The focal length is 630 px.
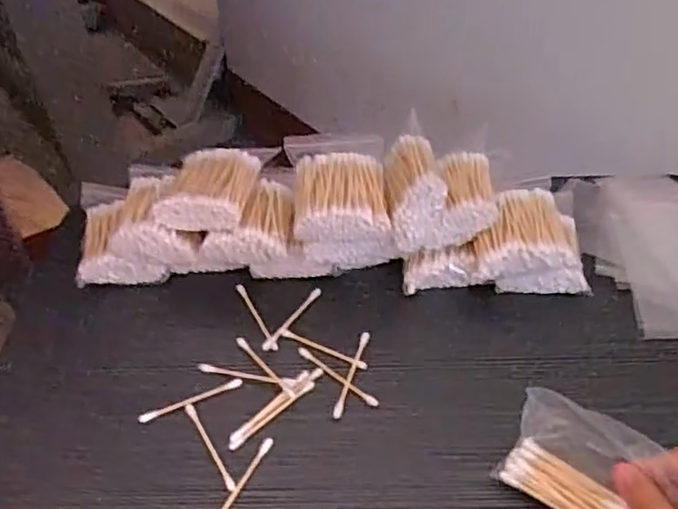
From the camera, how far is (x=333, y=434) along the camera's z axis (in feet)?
1.59

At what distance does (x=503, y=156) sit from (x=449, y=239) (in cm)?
37.4

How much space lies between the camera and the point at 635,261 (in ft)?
1.58

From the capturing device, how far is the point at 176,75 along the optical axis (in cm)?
141.1

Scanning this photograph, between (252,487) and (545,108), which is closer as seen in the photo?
(252,487)

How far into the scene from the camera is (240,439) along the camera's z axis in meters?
0.40

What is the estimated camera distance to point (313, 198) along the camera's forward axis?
45.0 cm

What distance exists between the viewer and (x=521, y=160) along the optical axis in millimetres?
785

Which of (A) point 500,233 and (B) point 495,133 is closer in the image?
(A) point 500,233

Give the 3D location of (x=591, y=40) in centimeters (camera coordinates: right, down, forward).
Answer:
(28.9, -24.4, 71.9)

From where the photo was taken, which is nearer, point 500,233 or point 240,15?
point 500,233

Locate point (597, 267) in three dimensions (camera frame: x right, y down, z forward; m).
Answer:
(0.200, 0.010, 0.486)

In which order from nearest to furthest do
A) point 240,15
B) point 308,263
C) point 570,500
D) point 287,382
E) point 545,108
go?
point 570,500
point 287,382
point 308,263
point 545,108
point 240,15

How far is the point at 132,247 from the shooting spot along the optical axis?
47.0 centimetres

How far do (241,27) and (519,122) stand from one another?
0.70 m

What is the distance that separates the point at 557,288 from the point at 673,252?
10.2 cm

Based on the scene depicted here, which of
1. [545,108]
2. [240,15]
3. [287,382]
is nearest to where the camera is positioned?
[287,382]

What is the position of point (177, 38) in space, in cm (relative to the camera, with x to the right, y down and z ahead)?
(-36.1, -48.2, 140.8)

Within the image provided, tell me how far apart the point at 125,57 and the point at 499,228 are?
115.6 centimetres

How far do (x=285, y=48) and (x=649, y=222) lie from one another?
0.86 metres

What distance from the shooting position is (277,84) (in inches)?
49.23

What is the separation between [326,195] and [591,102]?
425 millimetres

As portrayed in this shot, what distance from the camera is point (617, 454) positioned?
13.96 inches
